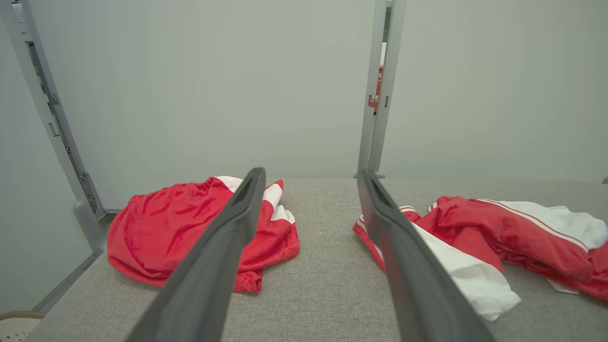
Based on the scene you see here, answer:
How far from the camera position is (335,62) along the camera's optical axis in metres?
0.666

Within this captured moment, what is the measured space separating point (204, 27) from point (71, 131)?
1.873 feet

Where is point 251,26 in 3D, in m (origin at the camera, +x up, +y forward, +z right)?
(0.375, 0.624, -0.144)

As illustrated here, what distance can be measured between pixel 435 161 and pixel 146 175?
3.301 feet

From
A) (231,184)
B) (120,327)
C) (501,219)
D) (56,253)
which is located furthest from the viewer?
(56,253)

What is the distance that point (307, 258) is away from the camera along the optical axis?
28.9cm

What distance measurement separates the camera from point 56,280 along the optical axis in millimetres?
540

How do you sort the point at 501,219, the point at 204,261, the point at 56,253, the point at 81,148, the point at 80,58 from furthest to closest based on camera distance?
1. the point at 81,148
2. the point at 80,58
3. the point at 56,253
4. the point at 501,219
5. the point at 204,261

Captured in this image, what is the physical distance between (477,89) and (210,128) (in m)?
0.837

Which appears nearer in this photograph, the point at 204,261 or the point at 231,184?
the point at 204,261

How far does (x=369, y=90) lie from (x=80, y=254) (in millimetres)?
943

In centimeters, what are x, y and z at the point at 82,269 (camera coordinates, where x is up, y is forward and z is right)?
(-29.1, 61.0, -61.4)

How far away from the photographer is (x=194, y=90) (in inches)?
27.18

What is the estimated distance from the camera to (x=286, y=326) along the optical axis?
0.715 ft

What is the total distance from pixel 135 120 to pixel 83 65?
20.4 centimetres

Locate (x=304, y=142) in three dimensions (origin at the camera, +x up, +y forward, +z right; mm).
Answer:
(72, 762, 1)

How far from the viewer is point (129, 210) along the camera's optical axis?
0.318 meters

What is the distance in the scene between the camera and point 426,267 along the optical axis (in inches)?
2.42

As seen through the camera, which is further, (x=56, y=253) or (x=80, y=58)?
(x=80, y=58)

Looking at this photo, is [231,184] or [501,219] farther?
[231,184]

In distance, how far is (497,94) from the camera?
27.64 inches

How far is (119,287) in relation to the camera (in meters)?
0.258

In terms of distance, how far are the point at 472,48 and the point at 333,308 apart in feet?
2.562
